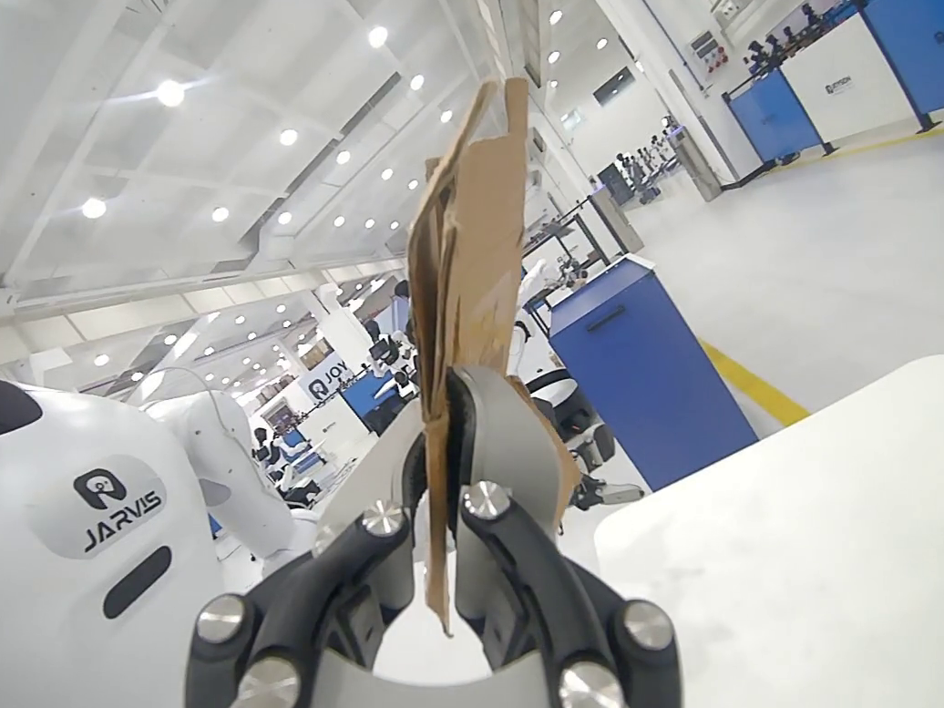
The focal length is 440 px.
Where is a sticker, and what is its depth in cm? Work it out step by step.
Position in the image: (89, 512)
Endpoints: (41, 539), (156, 474)
Apparent span = √((156 − 41)² + (539 − 474)²) = 132 px
Actual span ≈ 9.5 cm
Depth = focal length × actual span / apparent span = 440 × 9.5 / 132 = 31.7 cm
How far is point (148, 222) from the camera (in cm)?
441.7
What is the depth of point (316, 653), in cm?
6.5
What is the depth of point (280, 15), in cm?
350.5
